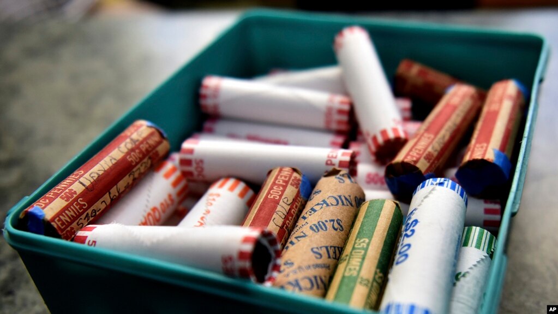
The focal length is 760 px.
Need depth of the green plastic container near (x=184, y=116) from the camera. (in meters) That's 0.386 meters.
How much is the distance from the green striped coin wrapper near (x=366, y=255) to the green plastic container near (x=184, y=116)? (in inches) My estimate is 5.9 inches.
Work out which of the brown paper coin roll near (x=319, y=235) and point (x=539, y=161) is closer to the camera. The nearer one is the brown paper coin roll near (x=319, y=235).
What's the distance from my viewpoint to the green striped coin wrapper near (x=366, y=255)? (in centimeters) Depth: 27.1 centimeters.
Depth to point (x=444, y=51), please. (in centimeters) About 39.5 centimeters.
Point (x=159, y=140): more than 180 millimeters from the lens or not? yes
